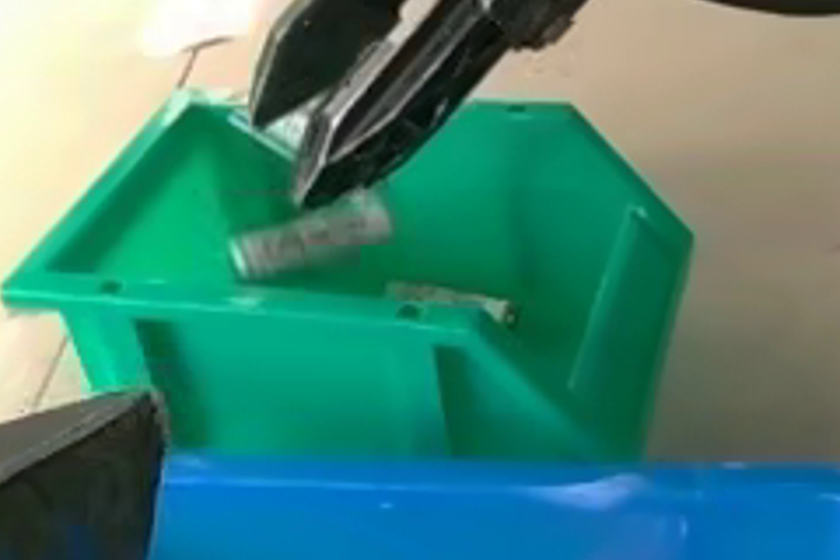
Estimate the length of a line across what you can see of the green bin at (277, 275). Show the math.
Physical size ≈ 18.8 cm
Edge pixels: (19, 268), (680, 286)
Apparent size = √((680 - 19)² + (286 - 268)²) = 661 px
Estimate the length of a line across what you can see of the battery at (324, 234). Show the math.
Physical size ≈ 5.1 cm
Edge pixels: (237, 263), (390, 213)
Apparent size = √((390 - 237)² + (263 - 213)²) = 161 px
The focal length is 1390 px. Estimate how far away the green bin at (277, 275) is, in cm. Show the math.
Depth = focal length · physical size / apparent size = 1390 · 18.8 / 661 = 39.5 cm
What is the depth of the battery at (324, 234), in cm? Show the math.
Depth = focal length · physical size / apparent size = 1390 · 5.1 / 161 = 44.0 cm
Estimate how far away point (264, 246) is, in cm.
43.3
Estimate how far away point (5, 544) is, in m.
0.073
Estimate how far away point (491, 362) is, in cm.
33.3
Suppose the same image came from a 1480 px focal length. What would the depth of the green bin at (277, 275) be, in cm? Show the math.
Depth = focal length · physical size / apparent size = 1480 · 18.8 / 661 = 42.1 cm
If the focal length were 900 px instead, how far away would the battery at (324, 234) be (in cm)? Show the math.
Depth = focal length · physical size / apparent size = 900 · 5.1 / 161 = 28.5 cm
